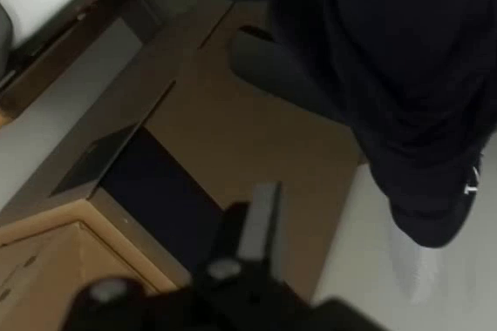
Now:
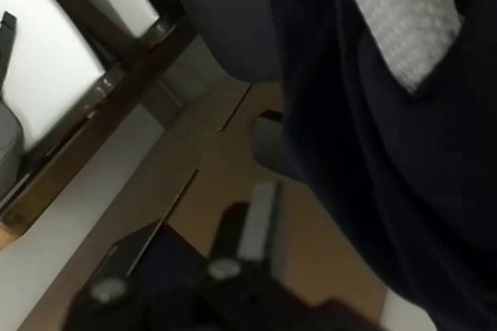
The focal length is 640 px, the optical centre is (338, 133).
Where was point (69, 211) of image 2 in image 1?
[48, 112]
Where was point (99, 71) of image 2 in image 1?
out of view
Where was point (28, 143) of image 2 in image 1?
[17, 39]
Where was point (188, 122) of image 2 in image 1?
[166, 39]
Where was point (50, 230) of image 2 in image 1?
[29, 128]
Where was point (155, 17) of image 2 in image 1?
out of view
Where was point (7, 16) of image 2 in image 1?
out of view
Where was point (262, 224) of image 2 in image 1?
on the gripper
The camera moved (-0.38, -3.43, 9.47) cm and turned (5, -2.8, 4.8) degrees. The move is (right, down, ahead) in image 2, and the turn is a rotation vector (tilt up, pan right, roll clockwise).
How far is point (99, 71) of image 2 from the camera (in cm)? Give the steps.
In image 1: out of view, so can't triangulate
Depth ≈ 89.6 cm
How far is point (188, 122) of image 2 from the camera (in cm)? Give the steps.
In image 1: (166, 39)
Lens distortion: small
Corrected for the turn = (166, 39) rotated by (-5, 2.8, -4.8) degrees = (196, 109)
Shift in y = 109 - 122 = -13 px
Pixels from centre = 109 - 133 = -24 px
Depth = (focal length · move down - pixels from centre · move ahead) / shift = (640 · (-3.43) - (-24) · 9.47) / (-13) = (-2195.2 - (-227.28)) / (-13) = -1967.92 / (-13) = 151.4 cm
